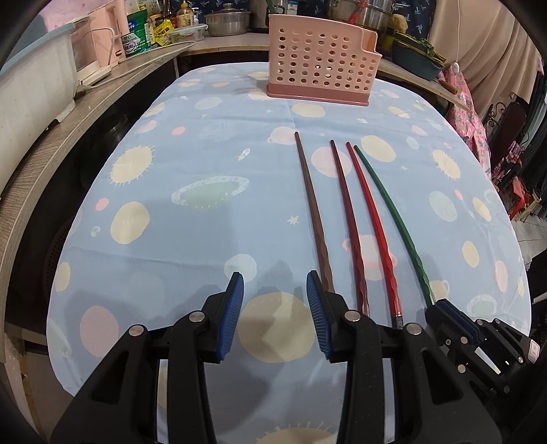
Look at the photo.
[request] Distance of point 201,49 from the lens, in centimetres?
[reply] 43.8
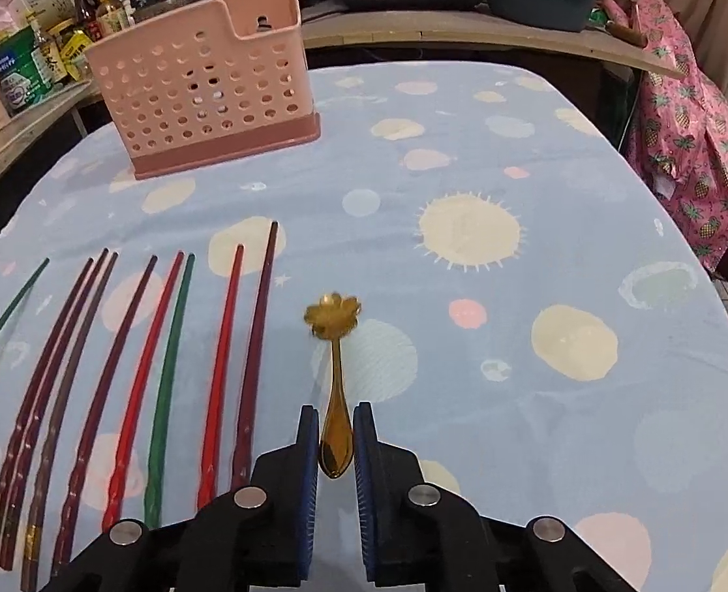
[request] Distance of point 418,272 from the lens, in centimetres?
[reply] 21.9
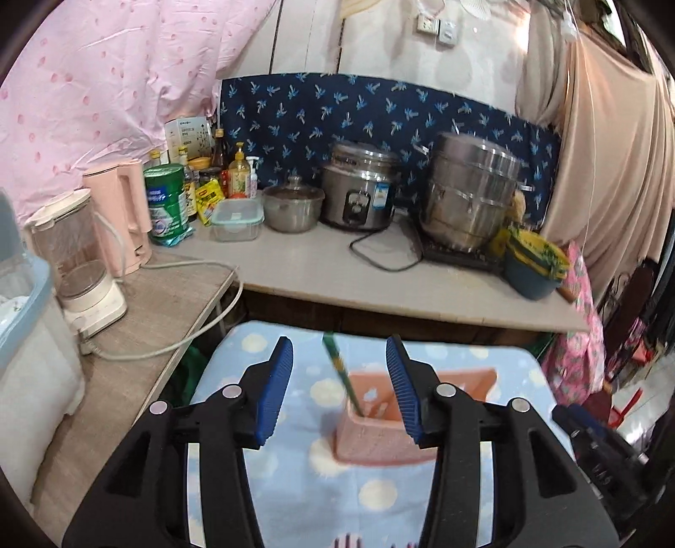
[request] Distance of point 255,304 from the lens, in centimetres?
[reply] 66.2
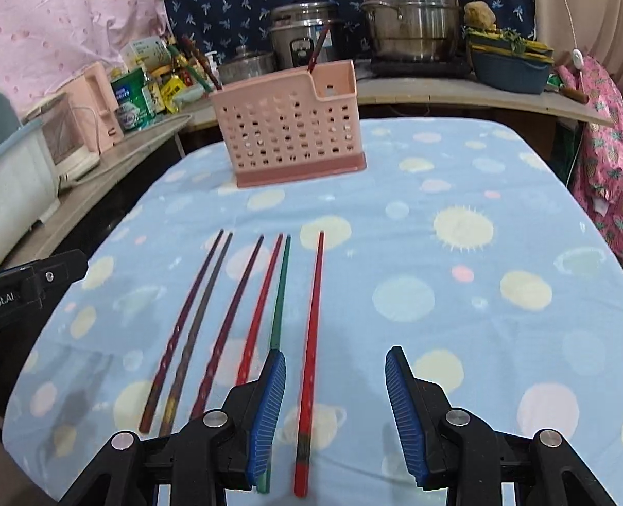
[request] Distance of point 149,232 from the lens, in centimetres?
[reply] 41.6
